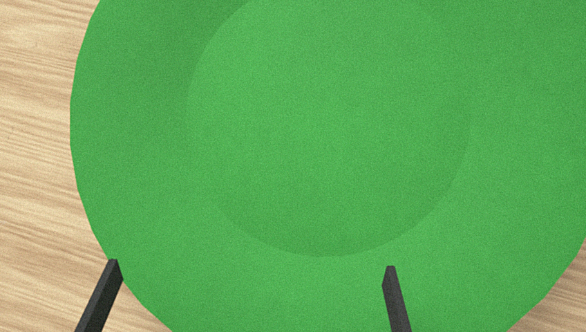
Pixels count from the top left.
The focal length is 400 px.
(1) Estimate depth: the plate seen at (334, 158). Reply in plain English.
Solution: About 18.8 centimetres from the camera.
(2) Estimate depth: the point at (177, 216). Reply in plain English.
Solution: About 19.0 centimetres from the camera.
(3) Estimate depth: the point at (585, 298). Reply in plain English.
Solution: About 17.3 centimetres from the camera.
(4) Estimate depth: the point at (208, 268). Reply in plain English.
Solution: About 18.4 centimetres from the camera.
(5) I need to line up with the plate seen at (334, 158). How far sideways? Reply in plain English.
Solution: Something like 3.4 centimetres to the right.
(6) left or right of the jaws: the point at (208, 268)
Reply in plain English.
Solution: That's left.
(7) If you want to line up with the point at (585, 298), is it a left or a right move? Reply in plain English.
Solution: Right, I think.
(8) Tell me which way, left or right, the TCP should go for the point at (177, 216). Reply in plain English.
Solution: Left!
